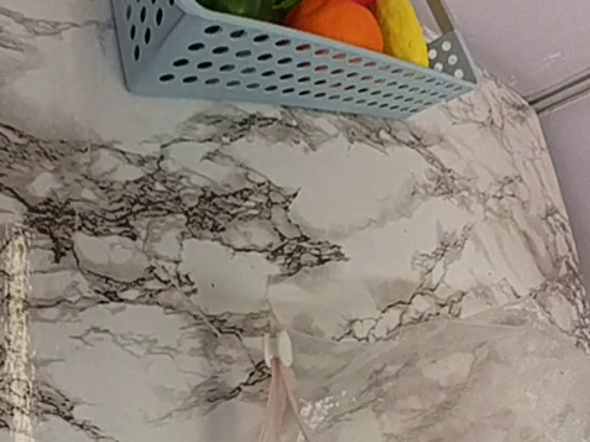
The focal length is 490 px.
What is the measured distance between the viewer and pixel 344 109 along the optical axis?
37.7cm

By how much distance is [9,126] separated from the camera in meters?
0.214

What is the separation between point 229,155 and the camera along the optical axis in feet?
0.983

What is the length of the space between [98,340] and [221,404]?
2.84 inches

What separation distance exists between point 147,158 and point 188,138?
0.032 m

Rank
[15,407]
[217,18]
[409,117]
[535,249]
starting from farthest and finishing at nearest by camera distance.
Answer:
[535,249], [409,117], [217,18], [15,407]

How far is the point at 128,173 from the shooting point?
250mm

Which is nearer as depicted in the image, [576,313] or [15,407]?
[15,407]

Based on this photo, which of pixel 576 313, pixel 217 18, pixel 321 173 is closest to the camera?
pixel 217 18

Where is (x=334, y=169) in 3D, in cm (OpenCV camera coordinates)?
(2.9, -3.8, 36.0)

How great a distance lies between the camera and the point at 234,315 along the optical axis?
0.263 meters

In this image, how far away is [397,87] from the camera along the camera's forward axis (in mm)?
354

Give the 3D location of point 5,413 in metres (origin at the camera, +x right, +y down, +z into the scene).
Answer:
(-0.122, 0.077, 0.171)

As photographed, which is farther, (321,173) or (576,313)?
(576,313)

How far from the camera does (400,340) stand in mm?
345

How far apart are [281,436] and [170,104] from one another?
20.2cm

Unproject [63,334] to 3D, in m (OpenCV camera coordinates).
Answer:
(-0.104, 0.049, 0.200)

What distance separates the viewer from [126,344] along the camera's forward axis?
0.716 feet

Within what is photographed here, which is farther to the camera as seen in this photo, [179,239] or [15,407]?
[179,239]

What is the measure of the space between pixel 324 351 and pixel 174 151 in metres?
0.149

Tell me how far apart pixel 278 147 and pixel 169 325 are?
147mm

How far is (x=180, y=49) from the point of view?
0.230 meters

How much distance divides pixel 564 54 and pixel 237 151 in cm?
64.6
